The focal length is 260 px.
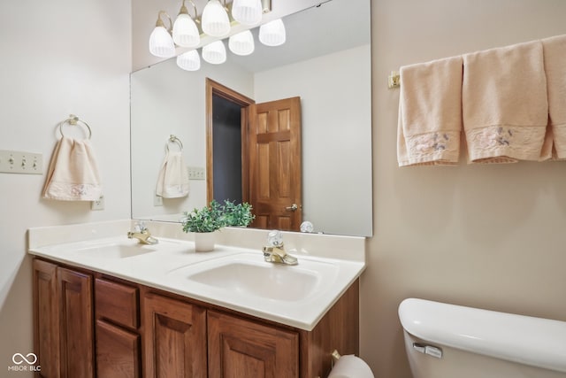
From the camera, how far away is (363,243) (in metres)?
0.99

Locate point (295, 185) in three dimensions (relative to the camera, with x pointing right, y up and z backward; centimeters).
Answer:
(6, 2, -118)

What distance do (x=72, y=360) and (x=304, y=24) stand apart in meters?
1.77

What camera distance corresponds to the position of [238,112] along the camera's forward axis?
135cm

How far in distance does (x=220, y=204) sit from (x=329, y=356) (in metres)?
0.90

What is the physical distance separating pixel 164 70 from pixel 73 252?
1.16m

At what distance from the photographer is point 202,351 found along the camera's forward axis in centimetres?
72

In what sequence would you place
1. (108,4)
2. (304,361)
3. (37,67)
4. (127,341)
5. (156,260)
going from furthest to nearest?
(108,4), (37,67), (156,260), (127,341), (304,361)

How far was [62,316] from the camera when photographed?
1.13m

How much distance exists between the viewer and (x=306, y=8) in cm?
114

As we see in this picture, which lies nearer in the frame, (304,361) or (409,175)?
(304,361)

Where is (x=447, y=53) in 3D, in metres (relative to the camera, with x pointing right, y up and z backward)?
(0.55, 0.46, -0.87)

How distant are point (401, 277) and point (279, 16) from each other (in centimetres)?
125

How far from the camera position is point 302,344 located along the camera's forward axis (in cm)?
58

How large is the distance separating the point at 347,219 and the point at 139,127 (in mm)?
1484

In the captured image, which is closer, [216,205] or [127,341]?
[127,341]

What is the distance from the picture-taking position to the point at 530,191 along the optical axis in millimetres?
779

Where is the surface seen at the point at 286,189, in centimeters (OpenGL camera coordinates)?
(2, 0, -120)

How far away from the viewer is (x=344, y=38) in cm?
105

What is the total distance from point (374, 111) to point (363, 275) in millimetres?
642

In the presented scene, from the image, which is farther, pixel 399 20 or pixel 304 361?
pixel 399 20

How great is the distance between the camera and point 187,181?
158 centimetres

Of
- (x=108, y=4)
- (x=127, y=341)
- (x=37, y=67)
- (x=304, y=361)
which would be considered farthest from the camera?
(x=108, y=4)
